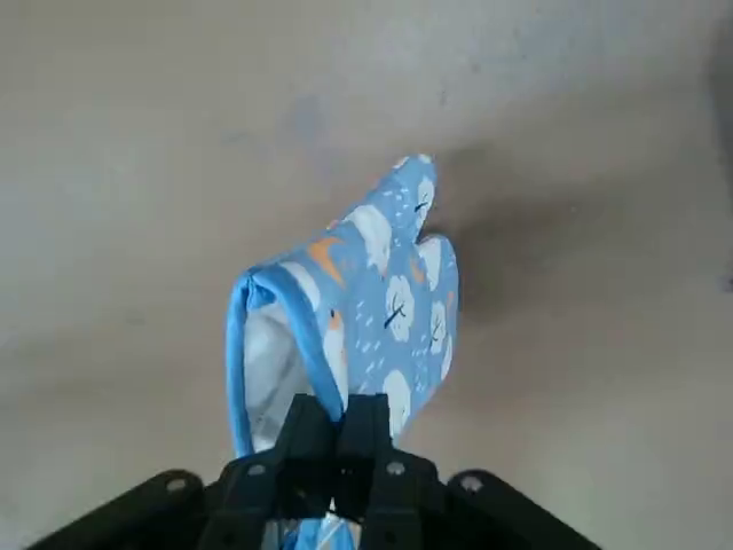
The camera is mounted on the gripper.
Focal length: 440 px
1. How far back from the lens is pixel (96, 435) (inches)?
The depth is 27.6in.
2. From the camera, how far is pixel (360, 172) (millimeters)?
I'd say 427mm.
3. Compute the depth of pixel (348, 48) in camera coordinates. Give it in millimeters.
It's 384mm away.
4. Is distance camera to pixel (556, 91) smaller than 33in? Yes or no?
Yes
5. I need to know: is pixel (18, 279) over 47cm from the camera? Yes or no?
Yes
